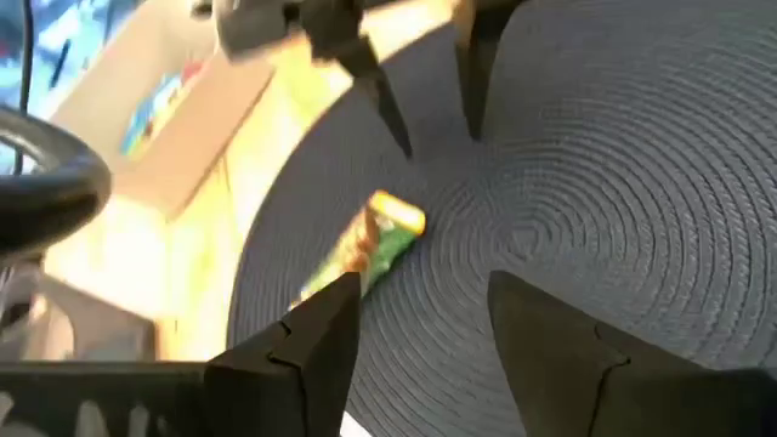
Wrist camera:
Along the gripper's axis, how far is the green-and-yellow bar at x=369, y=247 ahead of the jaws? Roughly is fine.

It's 10 cm.

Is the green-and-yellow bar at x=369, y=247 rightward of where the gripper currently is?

No

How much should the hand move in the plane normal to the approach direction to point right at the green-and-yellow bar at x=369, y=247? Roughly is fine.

It's 2 cm left and 3 cm down in the gripper's frame.

